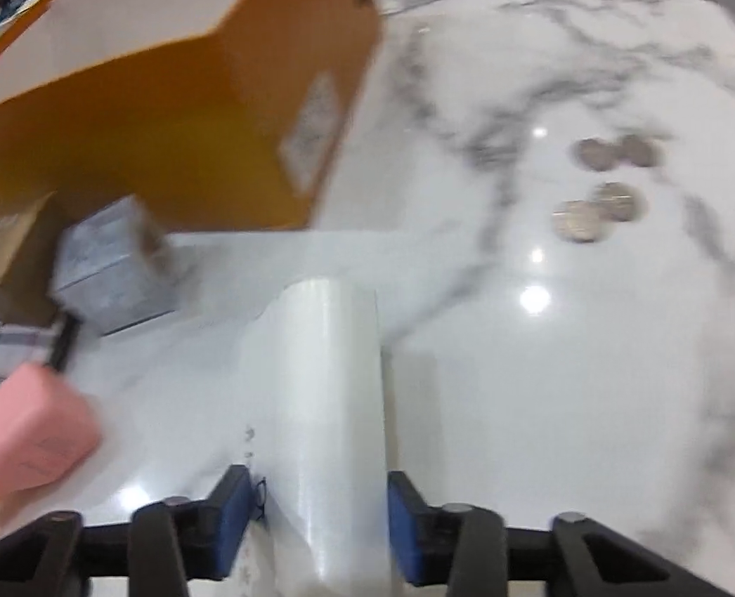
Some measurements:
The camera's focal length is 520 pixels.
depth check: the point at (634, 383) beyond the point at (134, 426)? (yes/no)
No.

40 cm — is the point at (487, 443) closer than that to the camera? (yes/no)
Yes.

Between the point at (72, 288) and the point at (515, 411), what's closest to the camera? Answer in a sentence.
It looks like the point at (515, 411) is nearer.

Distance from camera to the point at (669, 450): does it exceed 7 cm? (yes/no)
Yes.

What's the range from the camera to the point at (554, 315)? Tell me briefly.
20.5 cm from the camera.

